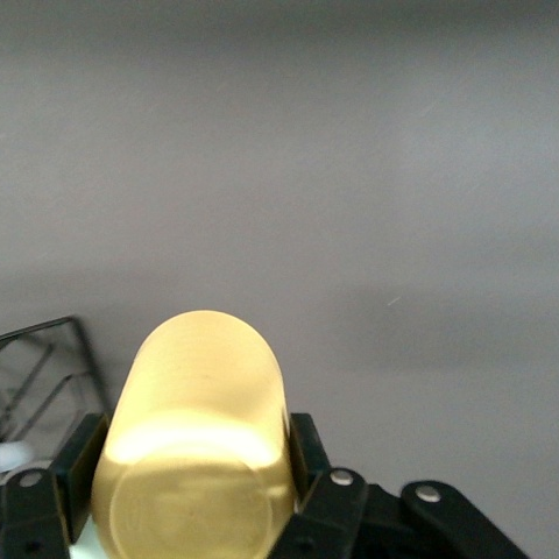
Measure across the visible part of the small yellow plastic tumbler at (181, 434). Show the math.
Physical size ≈ 5.0 cm
Edge pixels: (108, 434), (287, 434)
Size in the image = 287 - 108 = 179 px
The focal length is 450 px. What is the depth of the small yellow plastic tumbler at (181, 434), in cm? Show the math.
Depth = focal length × physical size / size in the image = 450 × 5.0 / 179 = 12.6 cm
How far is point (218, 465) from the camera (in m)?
0.114
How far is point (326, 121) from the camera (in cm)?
38.8
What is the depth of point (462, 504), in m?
0.100
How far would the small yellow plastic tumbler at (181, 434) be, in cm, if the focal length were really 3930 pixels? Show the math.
Depth = focal length × physical size / size in the image = 3930 × 5.0 / 179 = 109.8 cm
